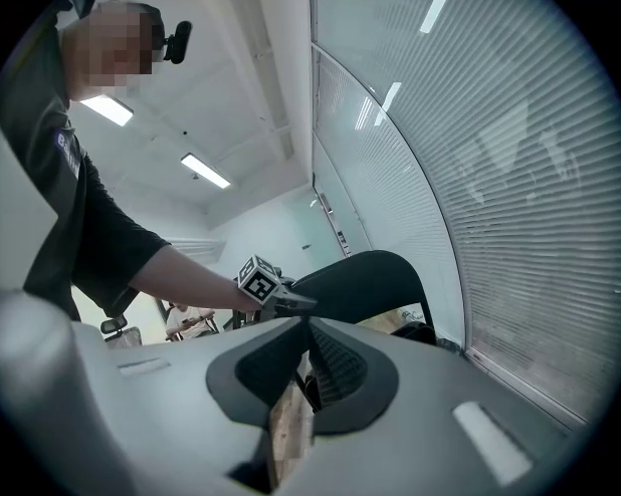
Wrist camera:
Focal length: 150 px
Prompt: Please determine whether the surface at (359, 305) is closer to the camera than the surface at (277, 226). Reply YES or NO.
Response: YES.

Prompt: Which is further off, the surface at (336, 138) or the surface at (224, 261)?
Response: surface at (224, 261)

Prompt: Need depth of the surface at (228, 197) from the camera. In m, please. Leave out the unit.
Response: 3.90

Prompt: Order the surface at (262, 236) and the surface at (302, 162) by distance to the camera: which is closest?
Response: surface at (302, 162)

